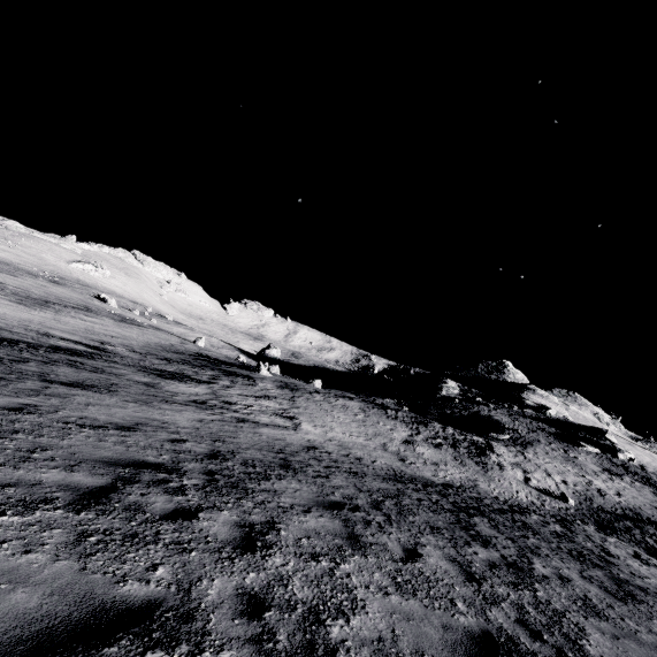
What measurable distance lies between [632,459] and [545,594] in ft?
148

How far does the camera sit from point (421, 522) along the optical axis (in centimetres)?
905

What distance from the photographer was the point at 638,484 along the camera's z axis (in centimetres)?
3165

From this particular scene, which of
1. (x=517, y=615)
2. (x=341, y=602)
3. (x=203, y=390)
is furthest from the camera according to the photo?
(x=203, y=390)

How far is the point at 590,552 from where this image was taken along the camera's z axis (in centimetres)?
1195

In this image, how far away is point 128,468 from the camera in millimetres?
6345

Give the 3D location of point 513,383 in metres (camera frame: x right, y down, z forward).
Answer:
(33.25, 9.98, 67.09)

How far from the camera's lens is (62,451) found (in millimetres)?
6128

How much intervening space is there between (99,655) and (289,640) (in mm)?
1596

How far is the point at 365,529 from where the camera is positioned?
7232mm

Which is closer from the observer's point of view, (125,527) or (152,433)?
(125,527)

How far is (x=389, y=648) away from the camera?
12.7 ft

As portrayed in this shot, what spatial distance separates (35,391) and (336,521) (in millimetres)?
7983

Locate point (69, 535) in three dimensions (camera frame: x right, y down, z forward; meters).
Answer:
(-2.74, 2.19, 3.95)

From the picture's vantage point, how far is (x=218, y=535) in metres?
5.05

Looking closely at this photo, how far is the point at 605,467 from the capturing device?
3515cm

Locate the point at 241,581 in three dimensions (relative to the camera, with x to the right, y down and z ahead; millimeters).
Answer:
(-970, 2794, 4161)

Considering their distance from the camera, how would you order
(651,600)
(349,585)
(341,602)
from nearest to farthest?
1. (341,602)
2. (349,585)
3. (651,600)

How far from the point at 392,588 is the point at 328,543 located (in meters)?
1.20

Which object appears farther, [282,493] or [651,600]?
[651,600]

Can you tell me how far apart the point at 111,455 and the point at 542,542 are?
38.4 ft

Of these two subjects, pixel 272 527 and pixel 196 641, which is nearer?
pixel 196 641

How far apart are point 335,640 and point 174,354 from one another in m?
29.4
